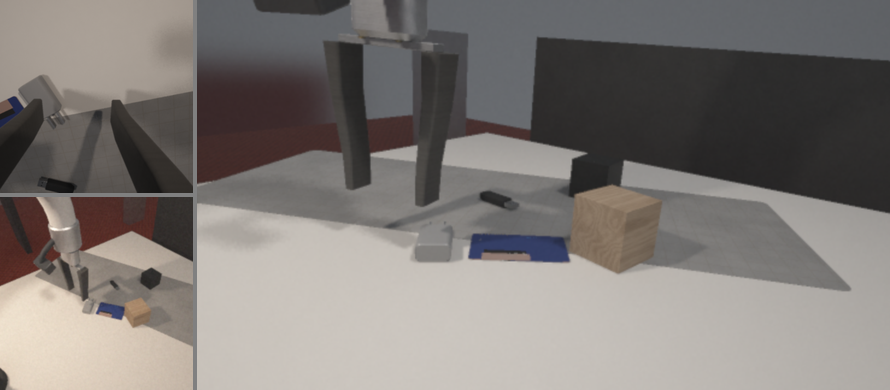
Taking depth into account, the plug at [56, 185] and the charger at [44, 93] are 14 cm apart.
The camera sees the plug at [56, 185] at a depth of 23 cm.
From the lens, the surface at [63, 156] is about 22 cm away.
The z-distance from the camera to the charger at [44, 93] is 17 cm.
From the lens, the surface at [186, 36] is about 18 cm away.
